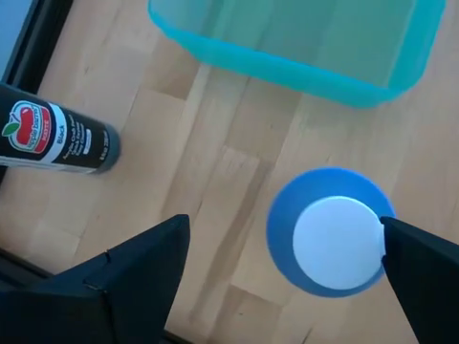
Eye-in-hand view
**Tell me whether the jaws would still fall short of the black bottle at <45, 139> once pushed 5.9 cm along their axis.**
yep

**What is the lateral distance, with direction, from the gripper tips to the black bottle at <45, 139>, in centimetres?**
Something like 14.3 cm left.

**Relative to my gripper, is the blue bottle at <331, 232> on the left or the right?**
The blue bottle at <331, 232>? right.

